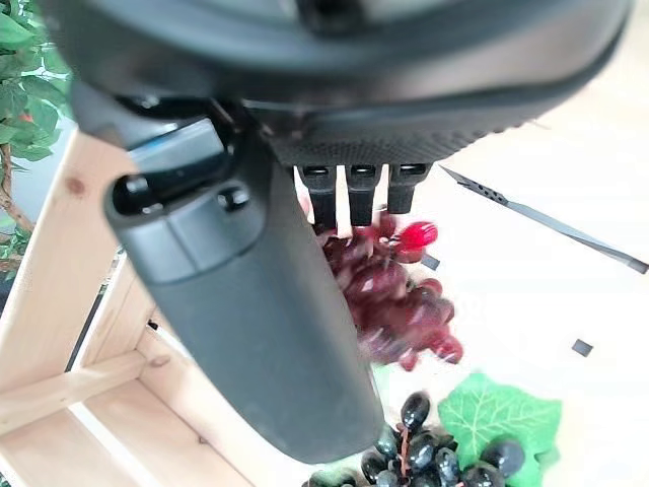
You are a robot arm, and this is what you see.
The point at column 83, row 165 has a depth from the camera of 170 mm.
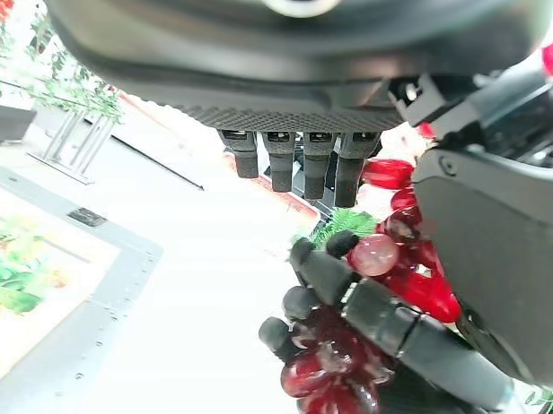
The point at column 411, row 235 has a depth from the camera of 138 mm.
